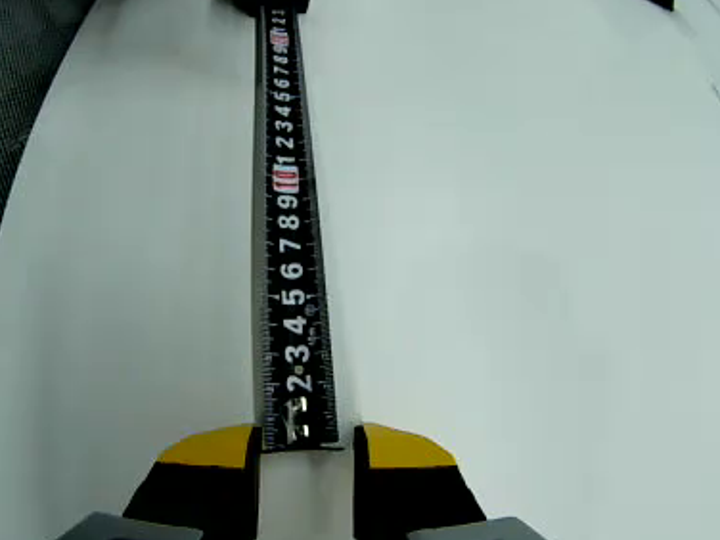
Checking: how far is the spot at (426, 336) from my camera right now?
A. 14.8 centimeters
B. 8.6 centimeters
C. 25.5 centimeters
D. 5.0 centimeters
A.
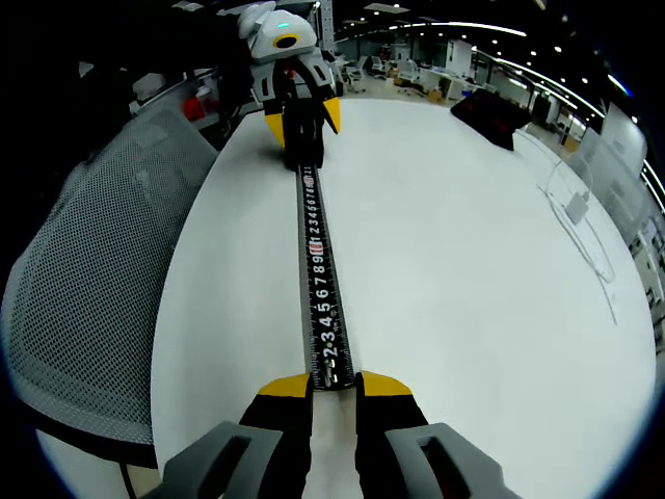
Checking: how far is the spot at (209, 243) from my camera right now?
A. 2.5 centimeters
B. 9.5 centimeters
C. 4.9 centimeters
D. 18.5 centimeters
D.
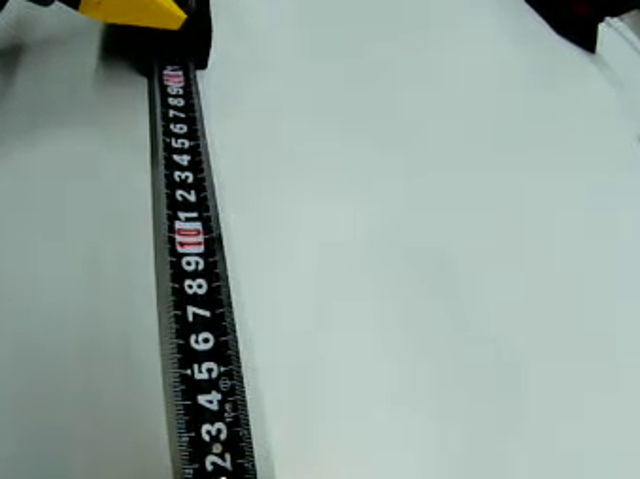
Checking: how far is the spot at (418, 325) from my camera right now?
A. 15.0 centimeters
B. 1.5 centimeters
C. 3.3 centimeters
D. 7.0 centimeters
A.
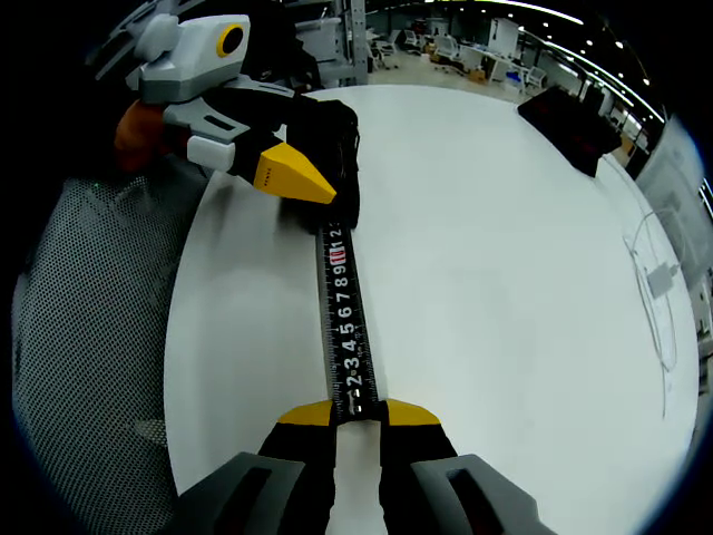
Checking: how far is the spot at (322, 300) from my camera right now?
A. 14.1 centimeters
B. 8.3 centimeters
A.
